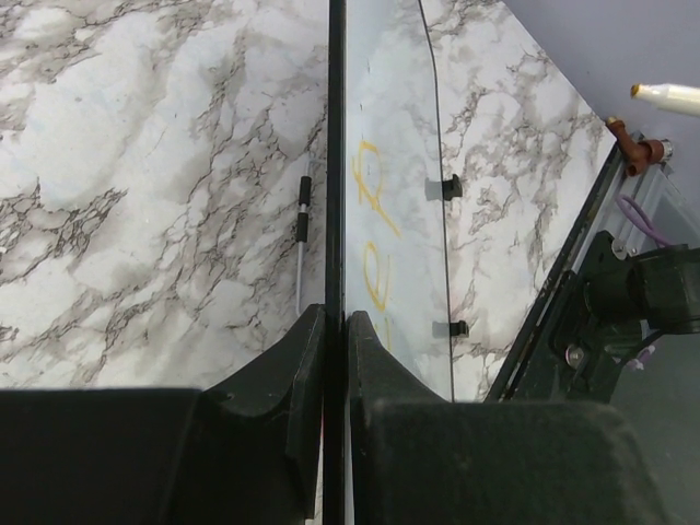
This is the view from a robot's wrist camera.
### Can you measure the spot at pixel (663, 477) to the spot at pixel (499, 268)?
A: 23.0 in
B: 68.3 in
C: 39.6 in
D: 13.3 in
D

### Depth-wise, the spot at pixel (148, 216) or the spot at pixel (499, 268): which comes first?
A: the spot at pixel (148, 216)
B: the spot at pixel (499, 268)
A

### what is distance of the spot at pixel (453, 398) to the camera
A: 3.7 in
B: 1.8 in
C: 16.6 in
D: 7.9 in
C

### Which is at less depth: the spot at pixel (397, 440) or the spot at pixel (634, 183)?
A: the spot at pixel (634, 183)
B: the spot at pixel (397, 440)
B

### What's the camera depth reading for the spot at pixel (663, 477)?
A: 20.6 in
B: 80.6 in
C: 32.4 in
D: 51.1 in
A

